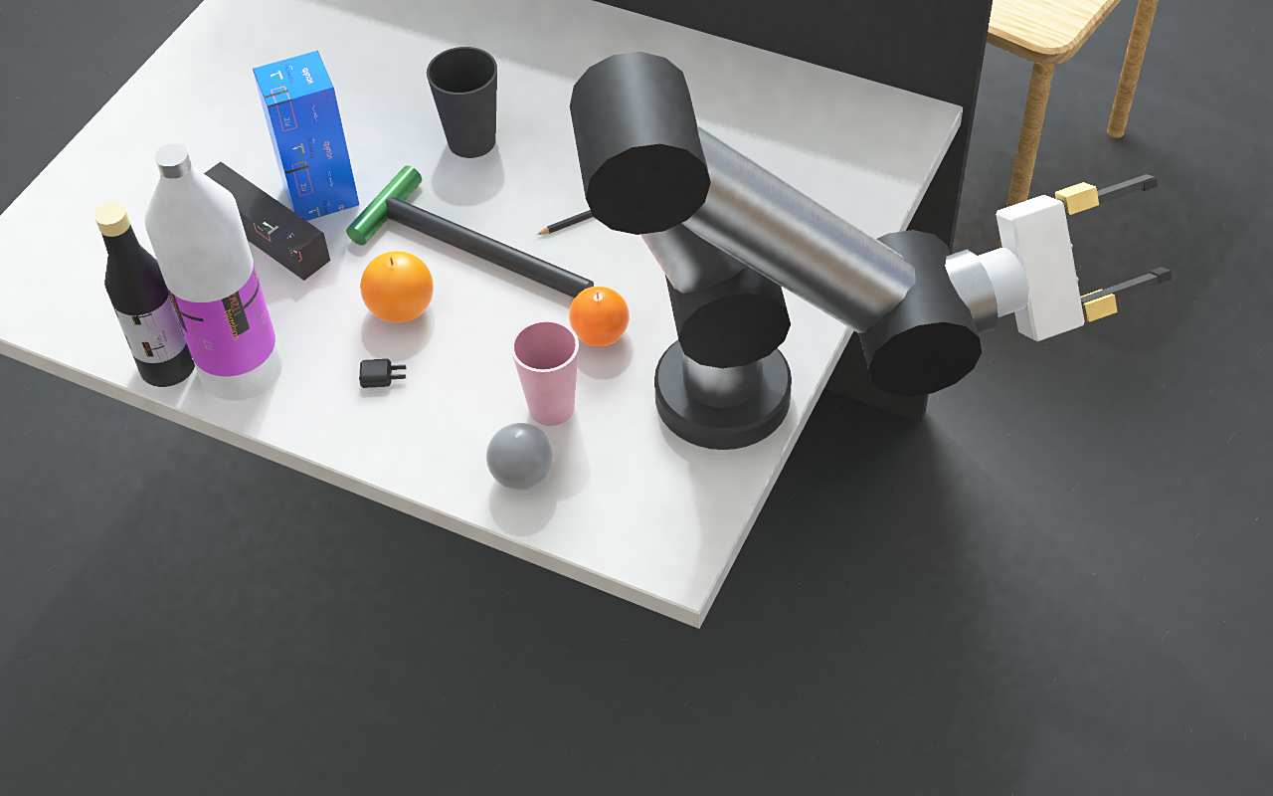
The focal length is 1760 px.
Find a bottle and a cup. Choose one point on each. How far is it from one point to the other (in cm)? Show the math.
Bottle: pixel (142, 301), depth ≈ 174.5 cm
Cup: pixel (541, 356), depth ≈ 178.9 cm
Difference across the image ≈ 39.7 cm
Depth difference = 178.9 − 174.5 = 4.4 cm
Total distance = √(difference across the image² + depth difference²) = √(39.7² + 4.4²) = 39.9 cm
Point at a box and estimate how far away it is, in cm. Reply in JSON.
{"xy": [273, 225], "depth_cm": 192.5}
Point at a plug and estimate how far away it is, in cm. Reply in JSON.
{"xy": [378, 373], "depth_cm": 182.9}
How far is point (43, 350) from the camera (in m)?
1.88
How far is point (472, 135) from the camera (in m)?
2.01
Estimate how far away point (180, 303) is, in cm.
172.5
